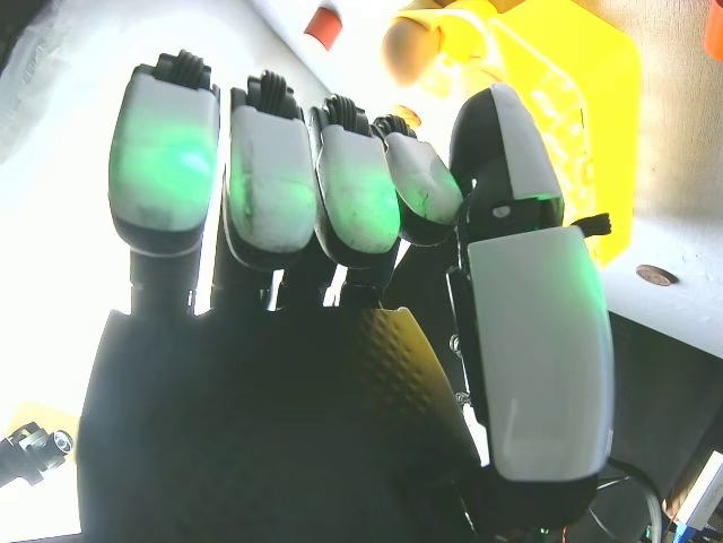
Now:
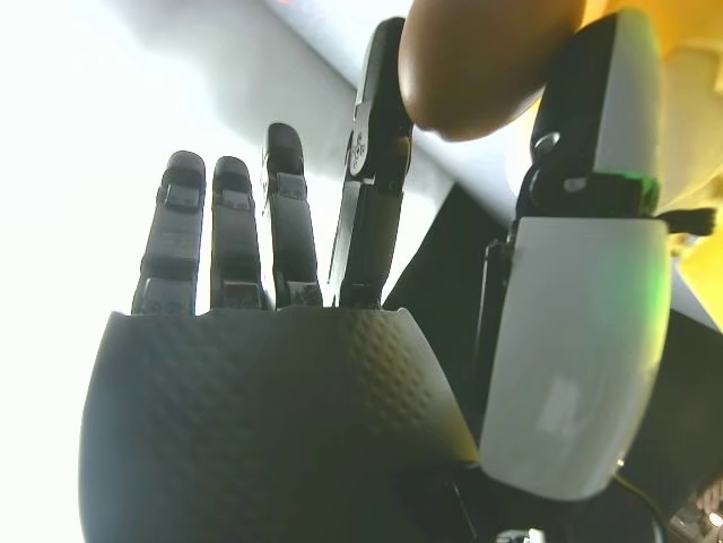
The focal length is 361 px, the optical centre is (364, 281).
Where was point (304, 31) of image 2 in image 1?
[334, 86]
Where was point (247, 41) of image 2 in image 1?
[301, 88]
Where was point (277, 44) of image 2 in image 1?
[317, 92]
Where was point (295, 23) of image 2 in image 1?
[329, 81]
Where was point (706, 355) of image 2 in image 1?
[627, 346]
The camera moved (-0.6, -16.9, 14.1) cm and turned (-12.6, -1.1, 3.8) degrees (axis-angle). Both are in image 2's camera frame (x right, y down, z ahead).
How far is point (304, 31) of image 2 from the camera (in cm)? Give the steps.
Match in image 1: (334, 86)
Lens distortion: too large to triangulate
Depth by eye ≈ 29.3 cm
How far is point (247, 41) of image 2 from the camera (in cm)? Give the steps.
Match in image 1: (301, 88)
Lens distortion: too large to triangulate
Depth by eye ≈ 28.4 cm
